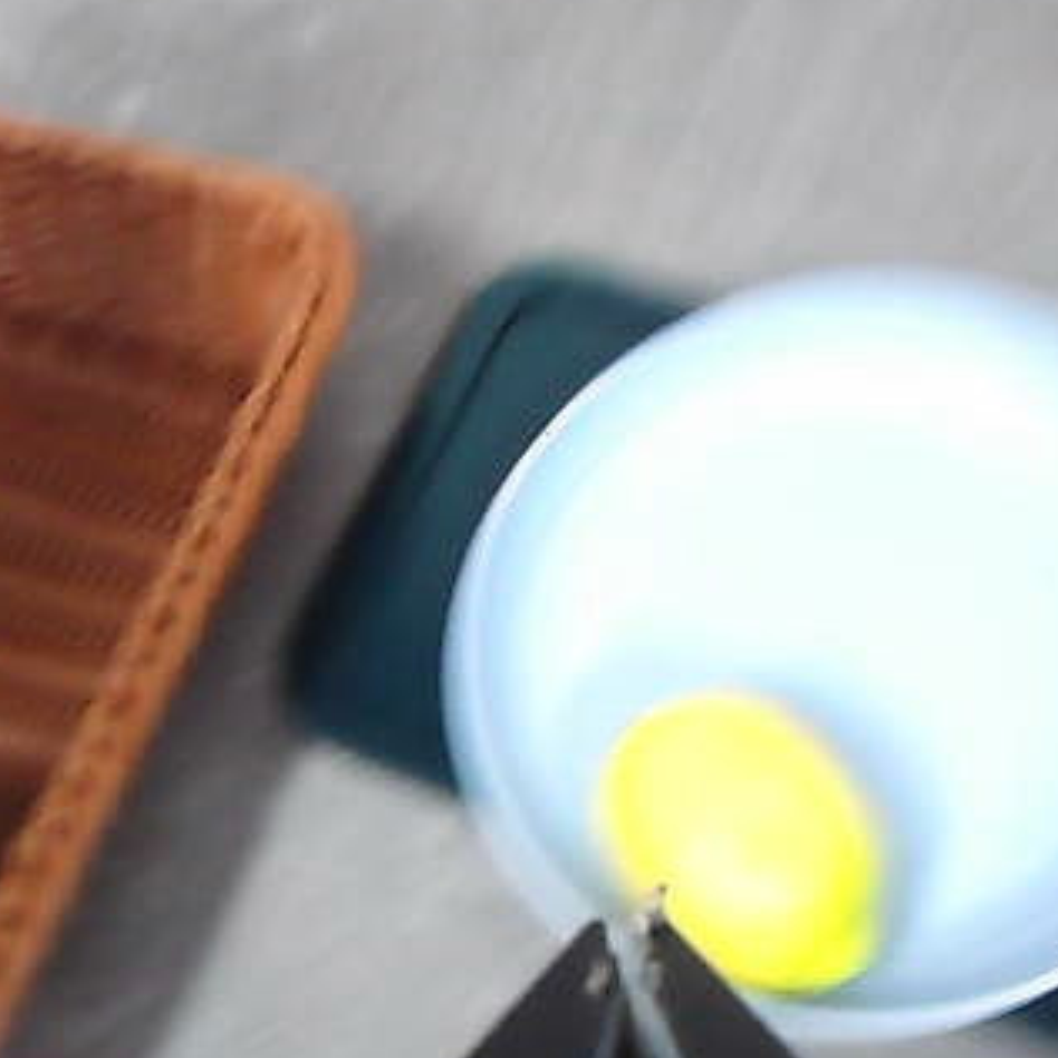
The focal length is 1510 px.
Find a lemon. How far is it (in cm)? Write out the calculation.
Position in the image: (728, 808)
Opposite edges: (625, 735), (879, 943)
Span in pixels = sqrt((879 - 625)**2 + (943 - 735)**2) = 328 px
Actual span ~ 7.2 cm
Distance = focal length * actual span / span in pixels = 1510 * 7.2 / 328 = 33.1 cm
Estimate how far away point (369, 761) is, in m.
0.402
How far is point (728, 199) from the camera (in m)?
0.451
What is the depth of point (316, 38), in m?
0.494
